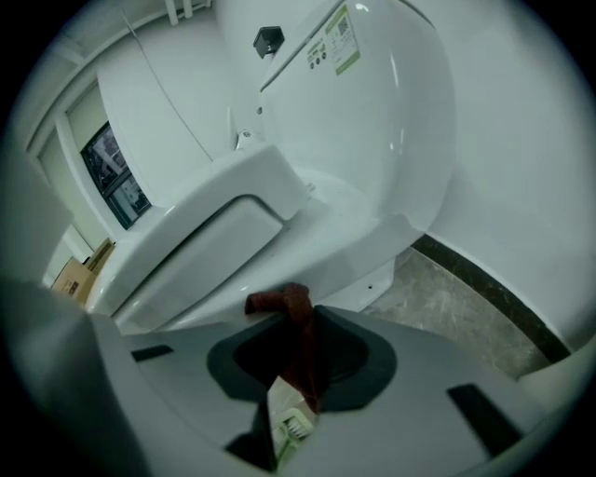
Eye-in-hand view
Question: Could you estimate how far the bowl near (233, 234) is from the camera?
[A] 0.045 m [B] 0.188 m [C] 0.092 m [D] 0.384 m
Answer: [C] 0.092 m

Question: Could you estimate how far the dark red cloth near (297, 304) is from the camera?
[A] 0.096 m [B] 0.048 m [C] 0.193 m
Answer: [A] 0.096 m

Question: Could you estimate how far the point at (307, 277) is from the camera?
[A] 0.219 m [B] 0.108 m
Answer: [B] 0.108 m

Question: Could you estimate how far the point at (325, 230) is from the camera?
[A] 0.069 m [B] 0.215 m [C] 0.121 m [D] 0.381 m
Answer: [C] 0.121 m

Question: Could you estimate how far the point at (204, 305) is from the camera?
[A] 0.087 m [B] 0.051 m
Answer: [A] 0.087 m

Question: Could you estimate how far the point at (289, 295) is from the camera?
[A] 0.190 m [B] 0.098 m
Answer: [B] 0.098 m

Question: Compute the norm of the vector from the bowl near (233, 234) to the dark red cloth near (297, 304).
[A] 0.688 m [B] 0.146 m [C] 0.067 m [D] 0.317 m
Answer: [C] 0.067 m

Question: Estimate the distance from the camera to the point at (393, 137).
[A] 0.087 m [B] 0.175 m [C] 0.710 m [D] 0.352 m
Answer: [A] 0.087 m

